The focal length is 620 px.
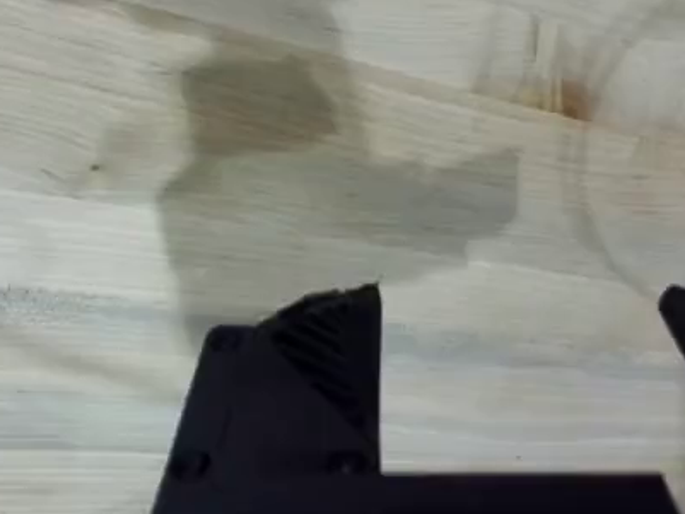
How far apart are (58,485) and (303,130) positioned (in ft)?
0.762

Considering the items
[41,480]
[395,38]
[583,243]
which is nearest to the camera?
[395,38]

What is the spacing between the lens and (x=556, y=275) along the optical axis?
381mm

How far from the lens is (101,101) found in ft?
0.954

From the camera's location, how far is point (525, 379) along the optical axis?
0.401m

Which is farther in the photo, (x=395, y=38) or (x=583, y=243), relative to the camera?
(x=583, y=243)

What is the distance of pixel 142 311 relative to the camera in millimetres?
327

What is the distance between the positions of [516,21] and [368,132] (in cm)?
9.9

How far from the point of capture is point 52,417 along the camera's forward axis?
1.094ft

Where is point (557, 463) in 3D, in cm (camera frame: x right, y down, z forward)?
(15.3, 14.6, 43.2)

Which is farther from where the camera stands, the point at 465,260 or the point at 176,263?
the point at 465,260

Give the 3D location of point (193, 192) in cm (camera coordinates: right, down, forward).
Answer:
(-7.3, -3.2, 31.3)

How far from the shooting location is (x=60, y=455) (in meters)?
0.342

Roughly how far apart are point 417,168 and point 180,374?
170mm

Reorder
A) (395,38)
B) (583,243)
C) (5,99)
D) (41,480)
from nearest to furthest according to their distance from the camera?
(5,99) < (395,38) < (41,480) < (583,243)

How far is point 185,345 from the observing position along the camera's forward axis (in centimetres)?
33.8

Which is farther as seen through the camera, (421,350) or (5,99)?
(421,350)

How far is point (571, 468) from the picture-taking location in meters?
0.437

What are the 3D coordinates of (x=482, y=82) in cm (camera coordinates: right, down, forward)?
(7.6, -9.4, 33.0)

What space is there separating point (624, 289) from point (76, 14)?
34.7 centimetres

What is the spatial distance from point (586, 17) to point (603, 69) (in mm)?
31

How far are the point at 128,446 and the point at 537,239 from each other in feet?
0.858

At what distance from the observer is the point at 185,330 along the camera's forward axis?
335 mm
